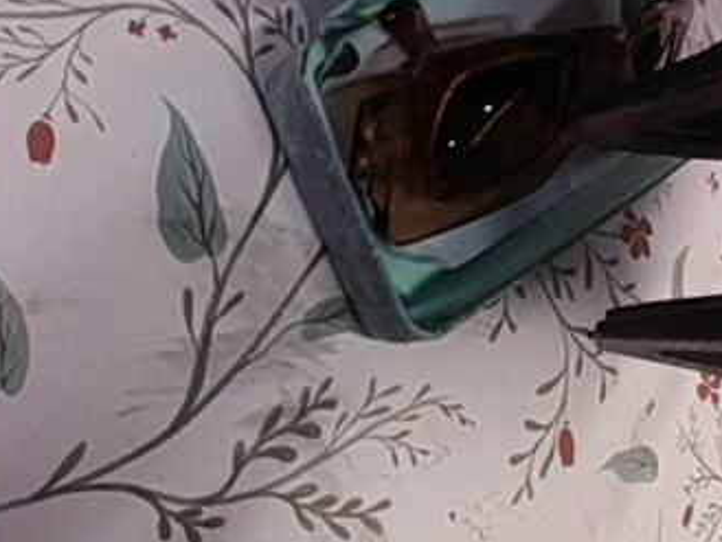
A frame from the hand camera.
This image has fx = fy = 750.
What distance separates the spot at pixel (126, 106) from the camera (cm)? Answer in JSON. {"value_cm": 13.6}
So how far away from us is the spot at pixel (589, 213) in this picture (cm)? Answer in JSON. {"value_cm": 20.0}
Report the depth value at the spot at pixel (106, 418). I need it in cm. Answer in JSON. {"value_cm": 12.4}
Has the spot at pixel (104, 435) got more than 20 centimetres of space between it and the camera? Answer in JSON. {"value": false}
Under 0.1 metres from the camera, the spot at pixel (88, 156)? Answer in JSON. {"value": false}
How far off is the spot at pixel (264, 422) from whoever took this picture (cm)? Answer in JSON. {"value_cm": 14.2}
